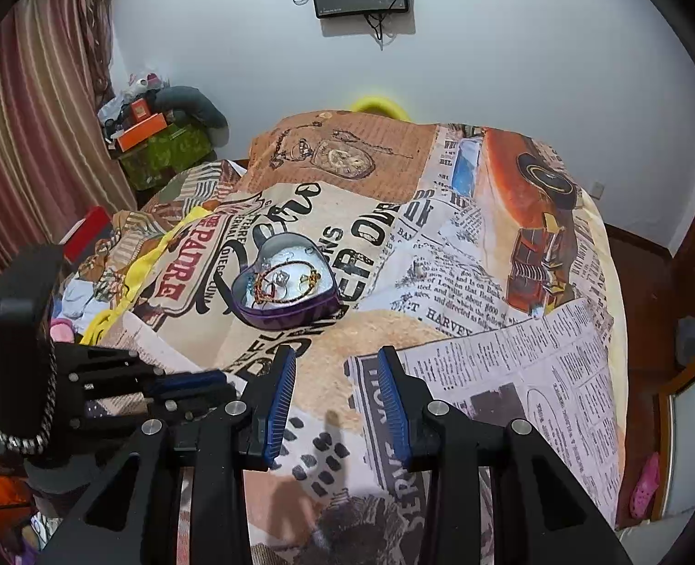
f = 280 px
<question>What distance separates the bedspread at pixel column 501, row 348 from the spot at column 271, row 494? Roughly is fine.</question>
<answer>around 23 cm</answer>
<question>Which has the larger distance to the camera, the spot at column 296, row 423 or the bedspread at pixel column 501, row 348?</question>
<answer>the bedspread at pixel column 501, row 348</answer>
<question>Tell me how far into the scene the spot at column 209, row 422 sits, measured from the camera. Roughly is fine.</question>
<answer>around 7 cm</answer>
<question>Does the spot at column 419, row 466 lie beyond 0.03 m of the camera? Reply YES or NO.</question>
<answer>YES</answer>
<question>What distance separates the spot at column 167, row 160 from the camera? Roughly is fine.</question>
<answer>around 122 cm</answer>
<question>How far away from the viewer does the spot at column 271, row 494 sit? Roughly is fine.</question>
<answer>around 13 cm</answer>
